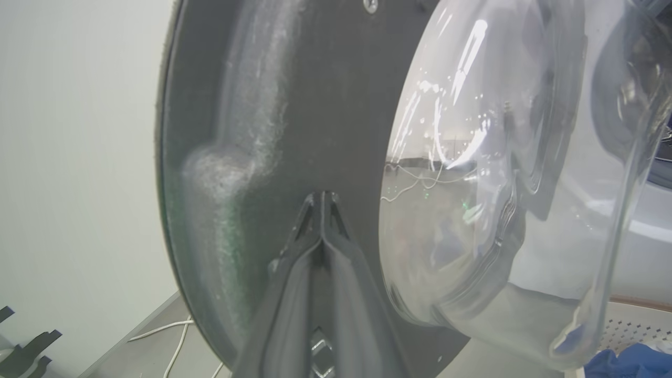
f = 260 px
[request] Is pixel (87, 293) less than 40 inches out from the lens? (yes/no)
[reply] Yes.
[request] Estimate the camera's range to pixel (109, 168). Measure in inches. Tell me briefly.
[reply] The range from the camera to pixel (109, 168) is 22.0 inches.
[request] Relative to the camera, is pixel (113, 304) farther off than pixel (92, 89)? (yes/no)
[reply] Yes.
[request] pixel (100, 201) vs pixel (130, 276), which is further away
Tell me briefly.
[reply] Between pixel (130, 276) and pixel (100, 201), the one that lies farther from the camera is pixel (130, 276).
